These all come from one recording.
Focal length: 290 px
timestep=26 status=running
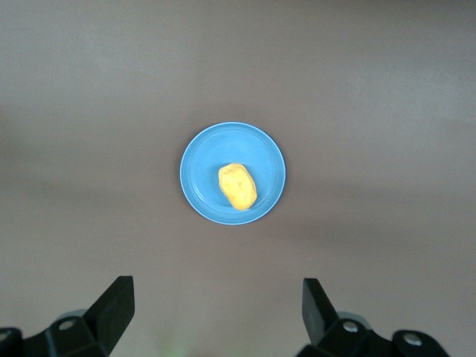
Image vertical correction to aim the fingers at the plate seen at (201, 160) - Up.
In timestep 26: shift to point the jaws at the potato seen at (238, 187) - Right: 0.01 metres, up: 0.01 metres.
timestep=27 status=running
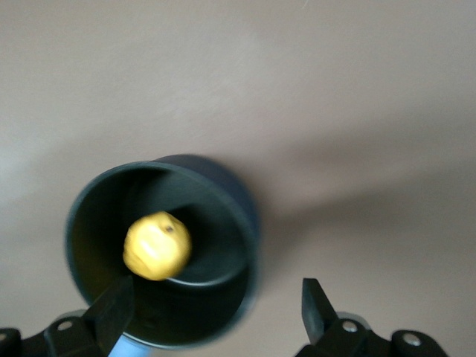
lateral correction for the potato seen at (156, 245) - Left: 0.07 metres.
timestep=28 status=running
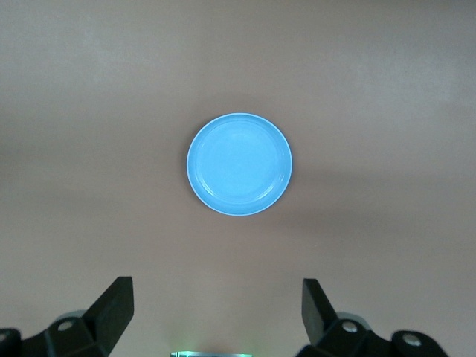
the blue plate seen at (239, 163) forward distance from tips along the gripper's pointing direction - 0.40 metres.
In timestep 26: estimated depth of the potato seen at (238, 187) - 0.52 metres.
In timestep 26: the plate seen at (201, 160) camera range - 0.55 metres.
